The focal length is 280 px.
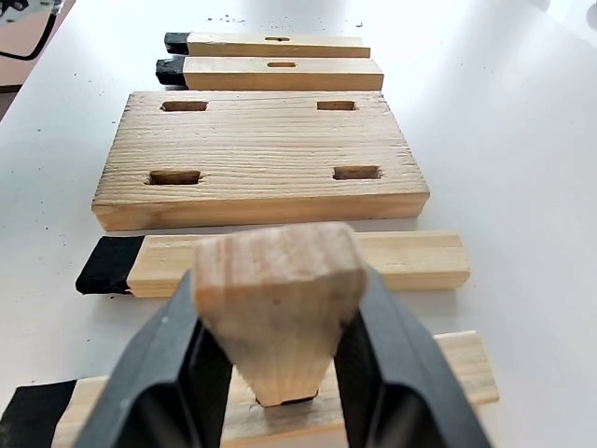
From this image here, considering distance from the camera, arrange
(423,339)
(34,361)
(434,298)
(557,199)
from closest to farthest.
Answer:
(423,339) < (34,361) < (434,298) < (557,199)

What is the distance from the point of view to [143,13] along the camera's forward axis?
39.2 centimetres

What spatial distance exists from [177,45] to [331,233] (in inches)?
14.37

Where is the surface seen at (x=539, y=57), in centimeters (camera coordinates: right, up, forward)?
(35.1, 25.8, 39.4)

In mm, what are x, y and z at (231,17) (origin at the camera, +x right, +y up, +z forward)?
(-83, 315, 401)

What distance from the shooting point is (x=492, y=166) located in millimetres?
259

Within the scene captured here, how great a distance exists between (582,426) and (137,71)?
18.16 inches

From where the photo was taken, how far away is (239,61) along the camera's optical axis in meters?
0.300

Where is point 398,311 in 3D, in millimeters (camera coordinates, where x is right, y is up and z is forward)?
(25, -16, 65)

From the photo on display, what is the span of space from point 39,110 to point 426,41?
473 millimetres

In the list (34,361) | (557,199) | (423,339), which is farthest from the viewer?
(557,199)

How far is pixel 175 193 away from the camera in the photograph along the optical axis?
0.189m

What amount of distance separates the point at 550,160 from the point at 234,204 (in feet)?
0.992

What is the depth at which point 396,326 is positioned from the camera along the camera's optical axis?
0.062 metres

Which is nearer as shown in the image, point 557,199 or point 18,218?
point 18,218

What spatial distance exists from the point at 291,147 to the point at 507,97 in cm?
28.6

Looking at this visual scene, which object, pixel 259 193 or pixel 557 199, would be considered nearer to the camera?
pixel 259 193

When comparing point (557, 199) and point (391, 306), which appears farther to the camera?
point (557, 199)

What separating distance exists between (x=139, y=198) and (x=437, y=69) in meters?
0.376

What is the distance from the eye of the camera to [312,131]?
235 millimetres

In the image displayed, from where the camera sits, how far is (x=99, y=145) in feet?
0.793

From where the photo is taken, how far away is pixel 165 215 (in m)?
0.192

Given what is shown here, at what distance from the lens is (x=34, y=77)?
296mm
